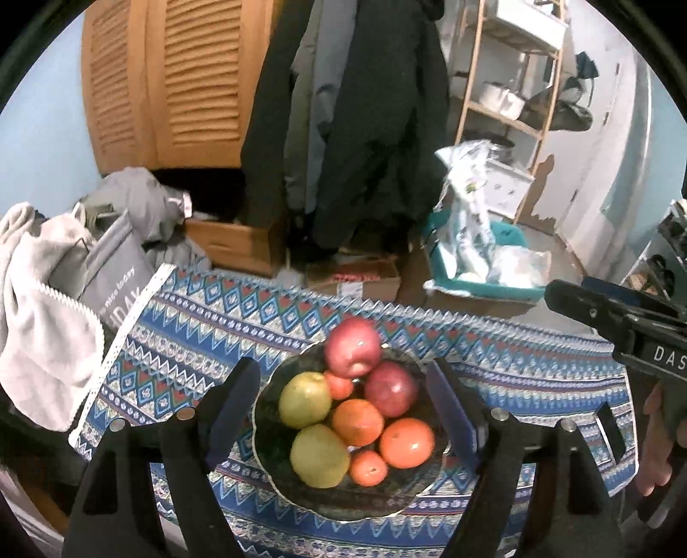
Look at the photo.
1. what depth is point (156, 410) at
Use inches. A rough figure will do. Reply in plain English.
Point (156, 410) is at a depth of 11 in.
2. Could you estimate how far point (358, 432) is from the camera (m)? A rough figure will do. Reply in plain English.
Point (358, 432) is at a depth of 0.27 m.
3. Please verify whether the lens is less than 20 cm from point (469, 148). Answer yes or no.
no
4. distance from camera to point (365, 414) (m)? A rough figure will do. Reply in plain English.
Seen from the camera, point (365, 414) lies at a depth of 0.28 m.
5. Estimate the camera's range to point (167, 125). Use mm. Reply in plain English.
From the lens, point (167, 125) is about 519 mm away.
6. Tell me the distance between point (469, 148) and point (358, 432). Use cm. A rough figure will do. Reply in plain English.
Straight-line distance, point (469, 148) to point (358, 432): 59 cm.
